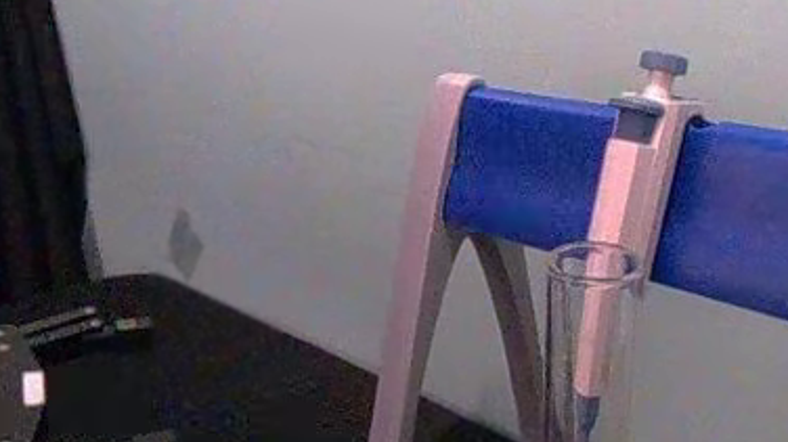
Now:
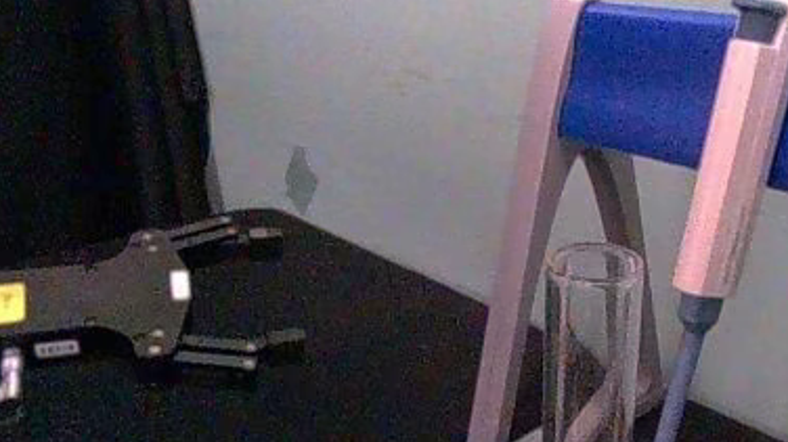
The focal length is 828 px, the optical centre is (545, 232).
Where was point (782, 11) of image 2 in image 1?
[659, 111]
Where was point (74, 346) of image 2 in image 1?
out of view
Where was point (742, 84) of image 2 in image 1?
[623, 181]
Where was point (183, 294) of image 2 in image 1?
[36, 398]
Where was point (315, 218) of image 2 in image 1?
[200, 285]
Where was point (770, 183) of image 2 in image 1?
[654, 277]
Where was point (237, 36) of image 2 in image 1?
[115, 96]
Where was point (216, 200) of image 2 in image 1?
[95, 263]
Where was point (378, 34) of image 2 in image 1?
[263, 100]
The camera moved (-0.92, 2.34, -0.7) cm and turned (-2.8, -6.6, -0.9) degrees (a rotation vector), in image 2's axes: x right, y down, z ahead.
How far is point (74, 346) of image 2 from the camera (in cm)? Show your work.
Match in image 1: out of view, so can't triangulate
Depth by eye ≈ 38.5 cm
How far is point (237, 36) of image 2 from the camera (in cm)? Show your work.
Match in image 1: (115, 96)
Lens distortion: small
Without the rotation = (115, 96) rotated by (2.8, 6.6, 0.9) degrees = (229, 56)
Parallax in y = 56 − 36 = 20 px
Pixels from centre = 56 − 232 = -176 px
Depth = (focal length × move down − pixels from centre × move ahead) ÷ parallax = (828 × 2.34 − (-176) × (-0.7)) ÷ 20 = (1937.52 − 123.2) ÷ 20 = 1814.32 ÷ 20 = 90.7 cm
